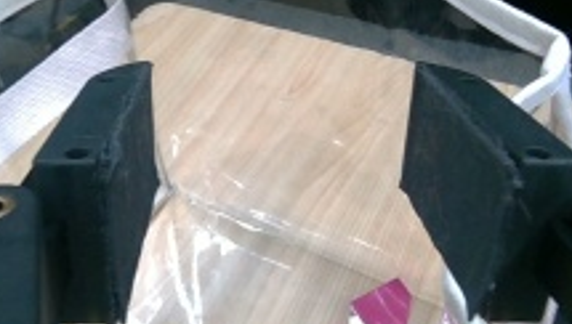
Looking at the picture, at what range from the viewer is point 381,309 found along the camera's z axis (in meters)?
0.320

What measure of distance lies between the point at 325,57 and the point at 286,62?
0.036m

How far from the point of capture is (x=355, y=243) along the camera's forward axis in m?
0.388

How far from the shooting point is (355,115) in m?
0.466

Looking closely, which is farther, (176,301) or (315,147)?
(315,147)

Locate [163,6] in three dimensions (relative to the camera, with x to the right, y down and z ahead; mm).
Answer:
(-127, -161, 584)

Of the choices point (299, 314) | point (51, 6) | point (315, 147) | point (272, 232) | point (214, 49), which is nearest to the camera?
point (51, 6)

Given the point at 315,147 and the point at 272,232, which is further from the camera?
the point at 315,147

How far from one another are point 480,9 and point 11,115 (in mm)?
205

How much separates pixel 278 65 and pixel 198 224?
179 millimetres

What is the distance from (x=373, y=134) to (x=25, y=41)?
27.5 centimetres

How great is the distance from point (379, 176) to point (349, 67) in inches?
4.86

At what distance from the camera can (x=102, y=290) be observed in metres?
0.082

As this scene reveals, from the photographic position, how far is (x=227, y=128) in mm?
463

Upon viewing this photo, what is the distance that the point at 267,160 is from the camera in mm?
439

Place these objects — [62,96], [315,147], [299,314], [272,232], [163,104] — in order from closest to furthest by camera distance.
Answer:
[62,96] < [299,314] < [272,232] < [315,147] < [163,104]

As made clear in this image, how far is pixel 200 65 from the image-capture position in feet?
1.698

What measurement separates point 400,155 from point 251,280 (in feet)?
0.487

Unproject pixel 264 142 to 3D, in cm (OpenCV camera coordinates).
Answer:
(-1.7, -1.6, 45.1)

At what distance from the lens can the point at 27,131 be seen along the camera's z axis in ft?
0.875

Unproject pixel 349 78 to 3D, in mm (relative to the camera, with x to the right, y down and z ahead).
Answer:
(54, -72, 497)

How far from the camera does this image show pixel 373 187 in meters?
0.419

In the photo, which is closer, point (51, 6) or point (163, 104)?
point (51, 6)
